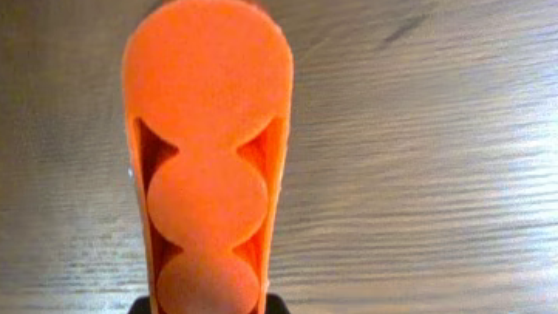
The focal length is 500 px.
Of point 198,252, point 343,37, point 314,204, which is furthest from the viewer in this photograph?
point 314,204

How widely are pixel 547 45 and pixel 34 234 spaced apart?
0.428 feet

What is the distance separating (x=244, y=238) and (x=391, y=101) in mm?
64

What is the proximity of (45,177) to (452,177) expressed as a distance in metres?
0.100

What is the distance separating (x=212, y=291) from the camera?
0.070 m

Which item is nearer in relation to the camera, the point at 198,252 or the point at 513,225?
the point at 198,252

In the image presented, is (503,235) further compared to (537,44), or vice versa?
(503,235)

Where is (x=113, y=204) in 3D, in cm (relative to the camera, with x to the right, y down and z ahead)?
(-4.2, 1.2, 12.5)

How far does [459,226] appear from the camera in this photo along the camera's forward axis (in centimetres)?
13.6

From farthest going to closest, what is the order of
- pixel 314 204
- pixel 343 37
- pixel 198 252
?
pixel 314 204
pixel 343 37
pixel 198 252

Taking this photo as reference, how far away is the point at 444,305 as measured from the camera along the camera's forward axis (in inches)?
5.87

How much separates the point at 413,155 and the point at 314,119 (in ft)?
0.085

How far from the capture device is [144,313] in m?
0.082

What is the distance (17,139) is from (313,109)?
7.1 centimetres

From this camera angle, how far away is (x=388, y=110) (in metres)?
0.118

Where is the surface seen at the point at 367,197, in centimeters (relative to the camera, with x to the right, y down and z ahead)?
(2.1, 1.0, 13.0)

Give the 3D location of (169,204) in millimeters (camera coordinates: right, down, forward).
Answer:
(-14, 6, 61)

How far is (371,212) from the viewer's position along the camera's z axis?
13.2cm

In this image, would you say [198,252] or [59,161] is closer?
[198,252]

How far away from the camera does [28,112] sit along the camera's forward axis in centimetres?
11.1

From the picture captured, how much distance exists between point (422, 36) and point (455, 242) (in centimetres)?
5.7

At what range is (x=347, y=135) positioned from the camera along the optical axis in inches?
4.74

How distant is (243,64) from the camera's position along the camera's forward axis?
0.054 metres
